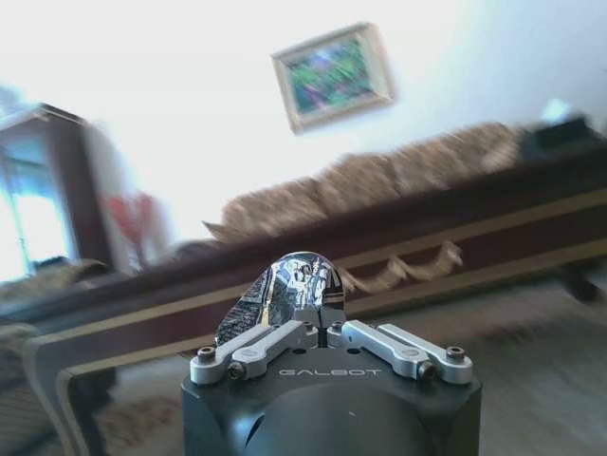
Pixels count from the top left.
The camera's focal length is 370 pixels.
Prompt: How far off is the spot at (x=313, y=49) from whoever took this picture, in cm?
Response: Roughly 247.5 centimeters from the viewpoint.

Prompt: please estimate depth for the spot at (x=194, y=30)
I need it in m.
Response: Roughly 2.585 meters from the viewpoint.

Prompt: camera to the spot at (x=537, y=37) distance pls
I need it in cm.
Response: Roughly 222.6 centimeters.

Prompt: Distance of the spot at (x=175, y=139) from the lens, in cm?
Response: Looks like 267.1 centimeters.

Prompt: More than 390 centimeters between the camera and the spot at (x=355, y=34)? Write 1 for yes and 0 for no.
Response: 0

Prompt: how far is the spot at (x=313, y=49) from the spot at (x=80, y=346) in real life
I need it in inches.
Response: The distance is about 90.1 inches.

